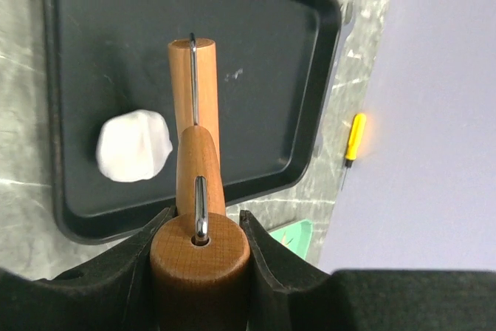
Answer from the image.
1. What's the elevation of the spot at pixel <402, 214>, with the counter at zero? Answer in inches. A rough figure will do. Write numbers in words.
five inches
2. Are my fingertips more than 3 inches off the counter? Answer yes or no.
yes
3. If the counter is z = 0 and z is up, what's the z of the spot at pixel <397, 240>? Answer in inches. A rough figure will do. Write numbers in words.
five inches
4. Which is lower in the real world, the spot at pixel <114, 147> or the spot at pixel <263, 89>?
the spot at pixel <263, 89>
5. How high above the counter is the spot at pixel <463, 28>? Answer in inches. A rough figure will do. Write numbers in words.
four inches
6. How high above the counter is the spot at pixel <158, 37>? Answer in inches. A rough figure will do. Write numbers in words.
zero inches
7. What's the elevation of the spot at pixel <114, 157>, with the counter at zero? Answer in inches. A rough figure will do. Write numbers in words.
one inch
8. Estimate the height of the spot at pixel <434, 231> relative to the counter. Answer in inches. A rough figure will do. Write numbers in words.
seven inches
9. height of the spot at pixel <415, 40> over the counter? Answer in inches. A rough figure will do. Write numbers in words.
two inches
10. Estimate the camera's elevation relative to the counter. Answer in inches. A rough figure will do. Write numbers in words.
ten inches
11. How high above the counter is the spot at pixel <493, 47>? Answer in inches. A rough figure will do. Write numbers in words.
six inches
